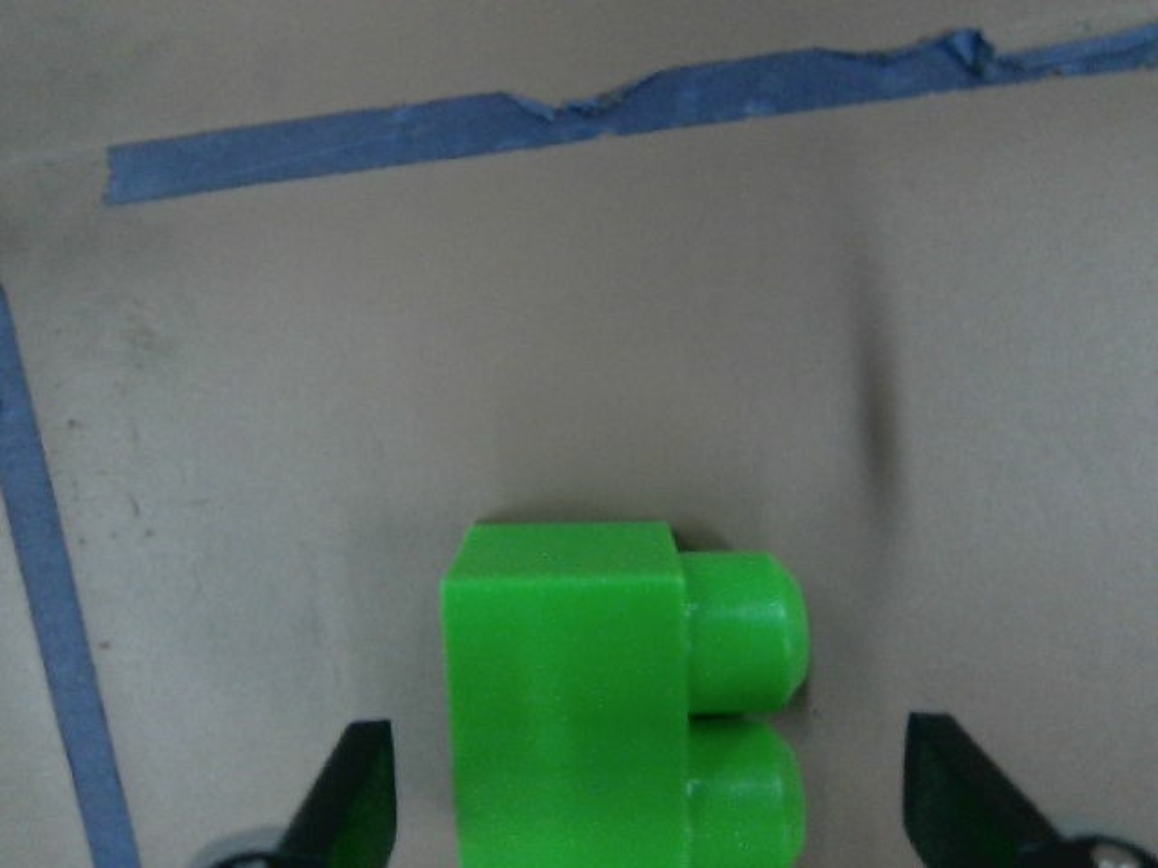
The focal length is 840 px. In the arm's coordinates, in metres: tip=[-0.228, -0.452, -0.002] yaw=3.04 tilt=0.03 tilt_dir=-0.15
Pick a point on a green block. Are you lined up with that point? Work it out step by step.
Green block: pixel (592, 637)
Going straight down, the gripper lands at: (644, 736)
Offset right in the picture: about -0.008 m
Offset up in the picture: about 0.030 m
Picture right, in the arm's axes = (cos(yaw), sin(yaw)) = (cos(3.04), sin(3.04)) = (-0.995, 0.101)
Picture up, in the arm's axes = (-sin(yaw), cos(yaw)) = (-0.101, -0.995)
Move = offset right * picture right + offset up * picture up = -0.008 * (-0.995, 0.101) + 0.030 * (-0.101, -0.995) = (0.005, -0.031) m
Target = tip + move = (-0.228, -0.452) + (0.005, -0.031) = (-0.223, -0.483) m
Length of the move = sqrt(0.005^2 + (-0.031)^2) = 0.031 m
Lined up (within 0.02 m)? 0.031 >= 0.02, so no
